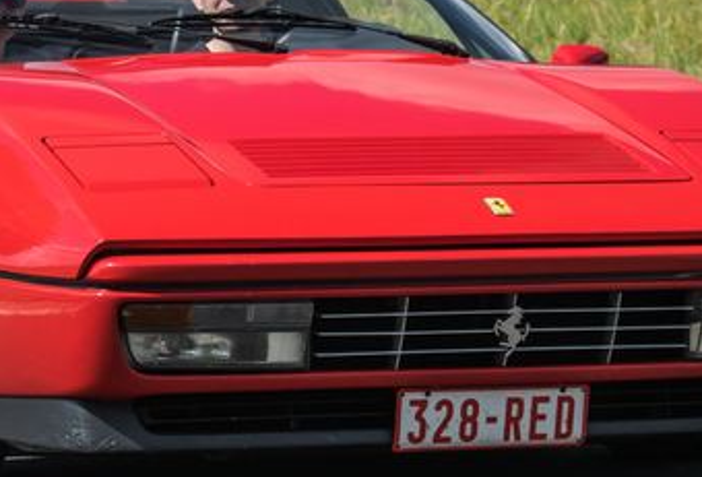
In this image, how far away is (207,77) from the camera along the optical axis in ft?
12.3

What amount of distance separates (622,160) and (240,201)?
34.5 inches

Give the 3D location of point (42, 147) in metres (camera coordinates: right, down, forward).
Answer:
(-0.59, -0.17, 3.24)

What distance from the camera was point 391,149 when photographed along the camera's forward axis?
3411 millimetres

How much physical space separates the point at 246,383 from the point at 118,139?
0.55 metres

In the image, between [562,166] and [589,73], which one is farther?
[589,73]

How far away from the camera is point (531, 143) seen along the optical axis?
3.57 meters

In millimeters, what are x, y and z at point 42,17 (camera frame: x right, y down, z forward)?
(-759, -543, 4171)

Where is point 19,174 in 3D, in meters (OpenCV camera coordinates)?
(-0.63, -0.12, 3.21)

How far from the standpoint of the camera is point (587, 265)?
10.6 ft

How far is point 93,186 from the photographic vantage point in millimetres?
3120

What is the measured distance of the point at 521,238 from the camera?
10.5ft

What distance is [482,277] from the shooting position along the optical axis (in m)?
3.17

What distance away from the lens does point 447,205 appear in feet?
10.6

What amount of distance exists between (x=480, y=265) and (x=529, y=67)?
4.20ft

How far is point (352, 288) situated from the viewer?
3.11 metres

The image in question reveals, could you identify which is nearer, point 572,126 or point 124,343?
point 124,343

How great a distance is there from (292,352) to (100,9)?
205 cm

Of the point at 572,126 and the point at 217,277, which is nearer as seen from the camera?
the point at 217,277

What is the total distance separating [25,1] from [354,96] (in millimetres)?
1079

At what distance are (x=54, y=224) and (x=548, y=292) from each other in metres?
0.93
